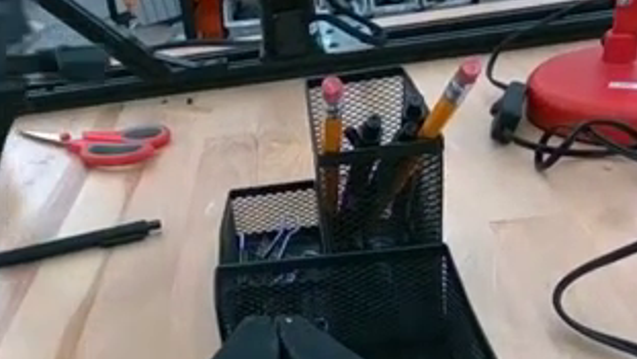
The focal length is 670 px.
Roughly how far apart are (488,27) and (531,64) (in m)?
0.072

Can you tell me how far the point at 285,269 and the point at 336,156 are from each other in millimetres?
54

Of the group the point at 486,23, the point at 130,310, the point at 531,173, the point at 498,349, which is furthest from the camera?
the point at 486,23

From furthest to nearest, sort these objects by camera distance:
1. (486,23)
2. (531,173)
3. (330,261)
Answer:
(486,23)
(531,173)
(330,261)

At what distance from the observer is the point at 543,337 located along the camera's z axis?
0.323 m

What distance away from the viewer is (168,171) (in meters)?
0.515

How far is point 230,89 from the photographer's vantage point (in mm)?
668

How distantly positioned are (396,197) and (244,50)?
44.9 centimetres

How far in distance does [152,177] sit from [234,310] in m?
0.244

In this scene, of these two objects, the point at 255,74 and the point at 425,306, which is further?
the point at 255,74

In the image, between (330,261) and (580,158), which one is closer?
(330,261)

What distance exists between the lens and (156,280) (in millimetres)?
384

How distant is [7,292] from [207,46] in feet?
1.466

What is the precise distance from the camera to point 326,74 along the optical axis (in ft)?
2.225

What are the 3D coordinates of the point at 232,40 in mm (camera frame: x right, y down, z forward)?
(-101, -159, 768)

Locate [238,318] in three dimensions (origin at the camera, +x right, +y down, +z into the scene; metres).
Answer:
(-0.037, 0.063, 0.296)

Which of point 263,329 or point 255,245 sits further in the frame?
point 255,245

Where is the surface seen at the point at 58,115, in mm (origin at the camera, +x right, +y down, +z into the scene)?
(-268, -66, 656)

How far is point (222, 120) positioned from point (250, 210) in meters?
0.222

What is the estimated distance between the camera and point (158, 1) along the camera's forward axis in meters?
2.733

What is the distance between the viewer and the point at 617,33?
0.536m

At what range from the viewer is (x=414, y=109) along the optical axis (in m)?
0.286

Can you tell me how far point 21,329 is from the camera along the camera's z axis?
0.349m
